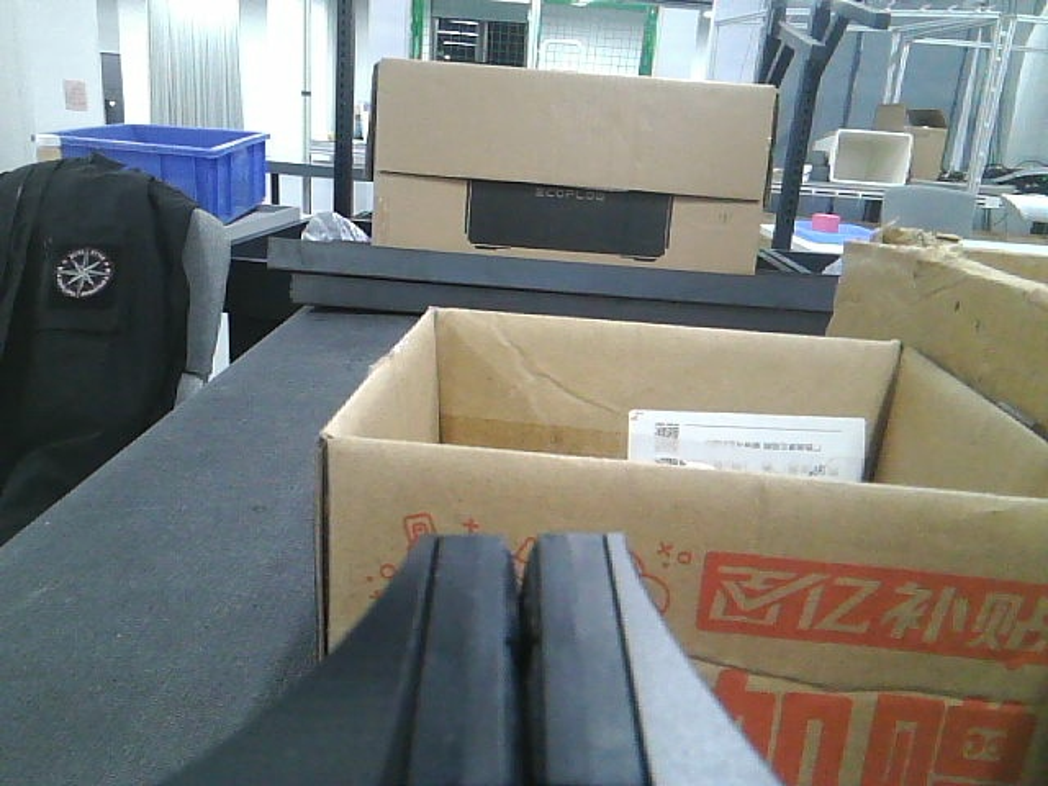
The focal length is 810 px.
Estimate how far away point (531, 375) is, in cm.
35.8
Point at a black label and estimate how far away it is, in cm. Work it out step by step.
Position in the image: (569, 220)
Opposite edges: (469, 212), (668, 227)
Apparent span = √((668 − 469)² + (227 − 212)²) = 200 px
True span ≈ 24.3 cm
Distance = focal length × true span / apparent span = 810 × 24.3 / 200 = 98.4 cm
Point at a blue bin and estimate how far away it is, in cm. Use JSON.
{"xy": [166, 164], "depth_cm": 156.4}
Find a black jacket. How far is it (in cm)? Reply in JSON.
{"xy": [90, 328], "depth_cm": 108.5}
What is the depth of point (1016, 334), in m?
0.275
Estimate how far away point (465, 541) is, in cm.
9.9
